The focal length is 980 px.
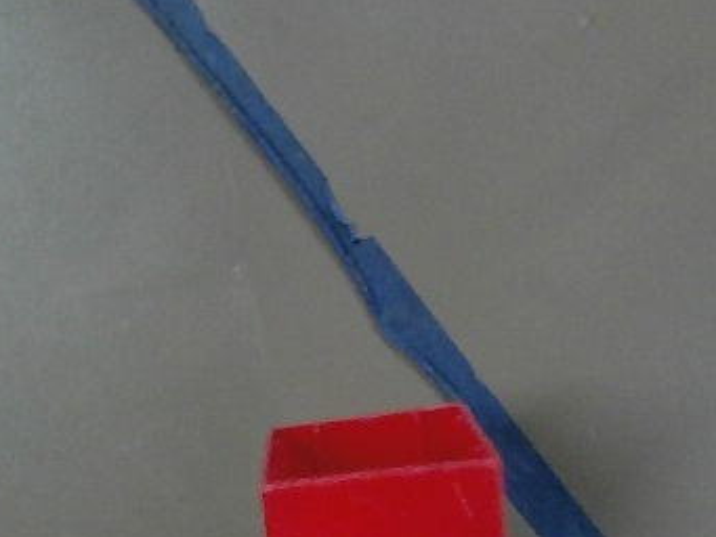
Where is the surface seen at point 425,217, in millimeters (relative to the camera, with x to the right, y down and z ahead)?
(12, -9, 178)

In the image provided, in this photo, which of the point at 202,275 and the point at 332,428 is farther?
the point at 202,275

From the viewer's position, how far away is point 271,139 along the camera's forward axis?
17.6 cm

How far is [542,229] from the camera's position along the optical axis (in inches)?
7.06

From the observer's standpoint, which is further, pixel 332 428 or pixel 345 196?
pixel 345 196

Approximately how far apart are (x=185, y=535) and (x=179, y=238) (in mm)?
56

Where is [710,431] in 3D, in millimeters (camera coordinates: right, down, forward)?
(66, 31, 183)

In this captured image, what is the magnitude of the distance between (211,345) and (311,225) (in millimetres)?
29

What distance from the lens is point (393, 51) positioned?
17.6 cm

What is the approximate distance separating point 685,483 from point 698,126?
6.6 cm

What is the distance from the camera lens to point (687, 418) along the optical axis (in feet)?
0.601

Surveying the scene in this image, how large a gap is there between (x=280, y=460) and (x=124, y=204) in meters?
0.060

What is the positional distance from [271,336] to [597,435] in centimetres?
6.4

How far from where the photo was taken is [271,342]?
0.179 m

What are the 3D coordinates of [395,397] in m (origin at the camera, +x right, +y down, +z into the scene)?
(0.007, 0.024, 0.181)

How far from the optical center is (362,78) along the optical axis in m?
0.176

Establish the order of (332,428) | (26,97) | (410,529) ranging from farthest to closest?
(26,97), (332,428), (410,529)

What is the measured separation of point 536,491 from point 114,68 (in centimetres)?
11.0

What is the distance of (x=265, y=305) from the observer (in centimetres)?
17.8

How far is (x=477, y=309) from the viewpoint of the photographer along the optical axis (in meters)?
0.180

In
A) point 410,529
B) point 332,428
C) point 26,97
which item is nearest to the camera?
point 410,529

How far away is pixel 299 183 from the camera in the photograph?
0.176 meters
